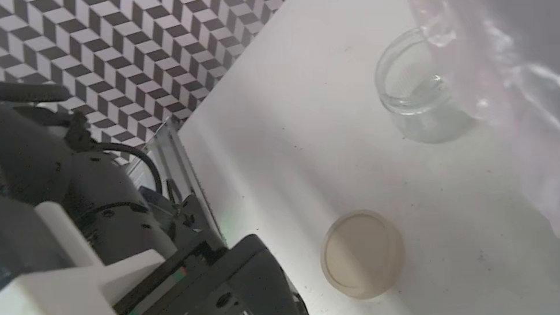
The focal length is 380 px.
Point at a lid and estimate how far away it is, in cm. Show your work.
Position in the image: (364, 247)
Opposite edges: (343, 292), (382, 216)
Size in the image = √((382 − 343)² + (292 − 216)²) = 85 px
True size ≈ 7.8 cm
Depth = focal length × true size ÷ size in the image = 380 × 7.8 ÷ 85 = 34.9 cm
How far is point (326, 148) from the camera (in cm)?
45.3
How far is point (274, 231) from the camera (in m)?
0.449
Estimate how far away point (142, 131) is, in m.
0.708
